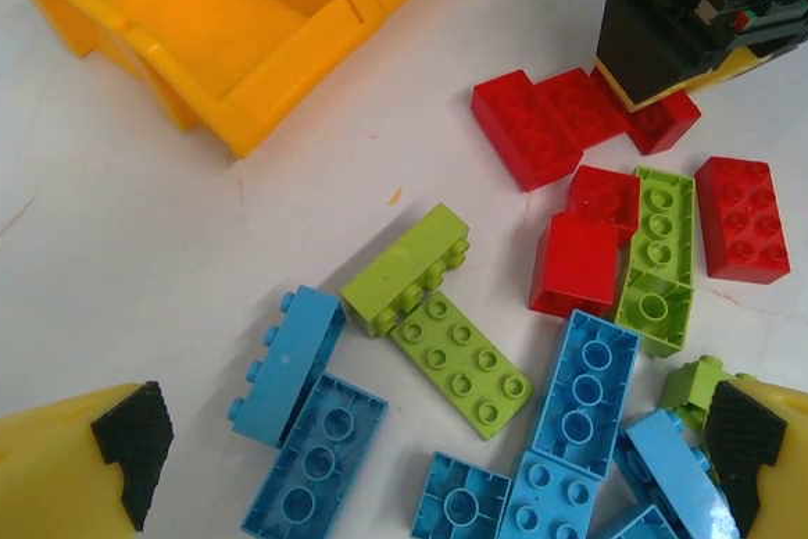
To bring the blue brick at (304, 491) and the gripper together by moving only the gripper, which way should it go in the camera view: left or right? left
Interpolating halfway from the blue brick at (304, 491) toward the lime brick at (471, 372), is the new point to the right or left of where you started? right
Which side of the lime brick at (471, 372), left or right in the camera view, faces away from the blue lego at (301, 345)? right
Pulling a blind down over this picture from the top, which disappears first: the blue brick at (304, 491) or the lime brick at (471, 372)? the lime brick
